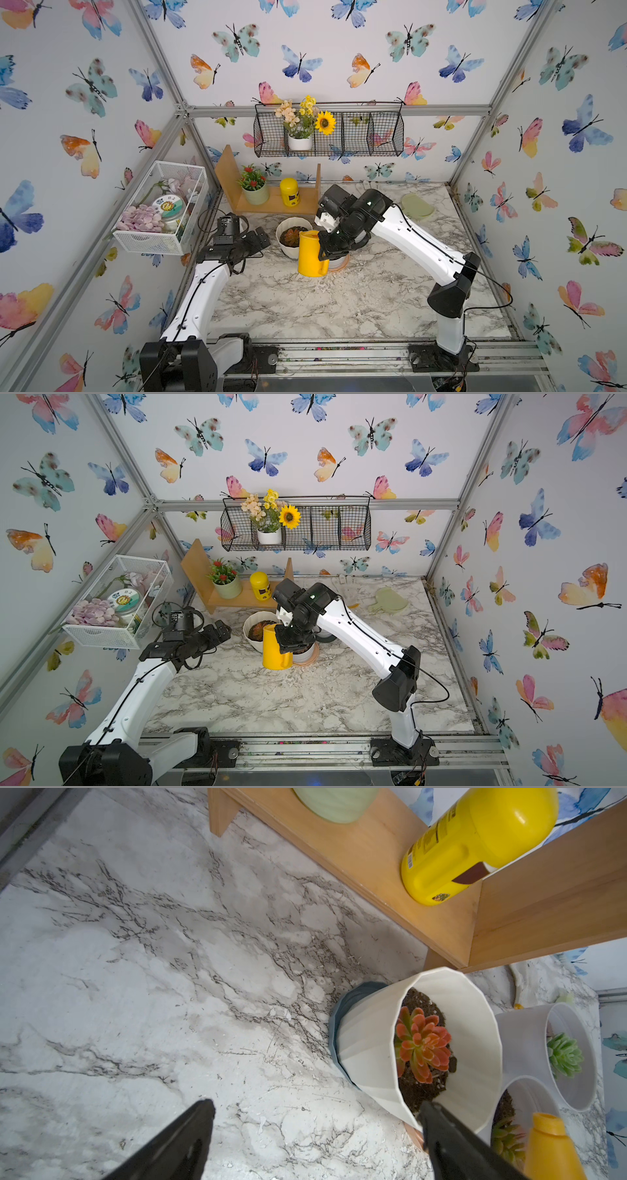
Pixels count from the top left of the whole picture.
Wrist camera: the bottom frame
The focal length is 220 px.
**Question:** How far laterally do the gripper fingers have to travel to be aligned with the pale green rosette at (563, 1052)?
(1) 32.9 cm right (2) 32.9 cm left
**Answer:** 1

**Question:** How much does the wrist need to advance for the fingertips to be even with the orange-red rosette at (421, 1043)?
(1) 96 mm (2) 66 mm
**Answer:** 1

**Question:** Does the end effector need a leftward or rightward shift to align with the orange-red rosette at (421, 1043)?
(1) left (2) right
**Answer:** 2

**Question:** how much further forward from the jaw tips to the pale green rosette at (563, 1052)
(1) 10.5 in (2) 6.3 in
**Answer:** 2

